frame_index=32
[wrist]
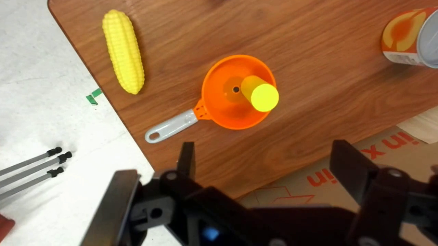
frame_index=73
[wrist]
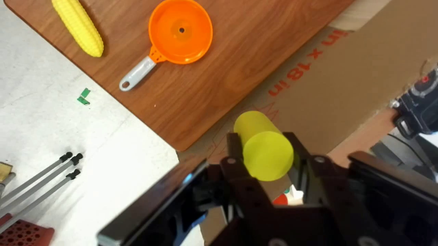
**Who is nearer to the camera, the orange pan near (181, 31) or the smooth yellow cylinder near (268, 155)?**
smooth yellow cylinder

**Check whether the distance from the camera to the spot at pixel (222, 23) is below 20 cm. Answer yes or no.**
no

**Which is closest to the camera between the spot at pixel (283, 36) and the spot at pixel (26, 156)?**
spot at pixel (283, 36)

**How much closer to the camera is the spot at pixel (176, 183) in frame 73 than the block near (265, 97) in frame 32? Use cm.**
15

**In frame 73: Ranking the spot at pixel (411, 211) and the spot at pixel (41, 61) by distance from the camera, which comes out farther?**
spot at pixel (41, 61)

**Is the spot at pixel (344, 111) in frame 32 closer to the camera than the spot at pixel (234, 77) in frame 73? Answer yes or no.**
yes

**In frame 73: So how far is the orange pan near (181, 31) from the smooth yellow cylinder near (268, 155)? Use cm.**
29

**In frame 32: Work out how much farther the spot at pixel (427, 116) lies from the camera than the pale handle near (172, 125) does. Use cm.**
7

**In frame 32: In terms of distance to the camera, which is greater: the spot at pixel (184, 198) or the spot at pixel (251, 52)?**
spot at pixel (251, 52)

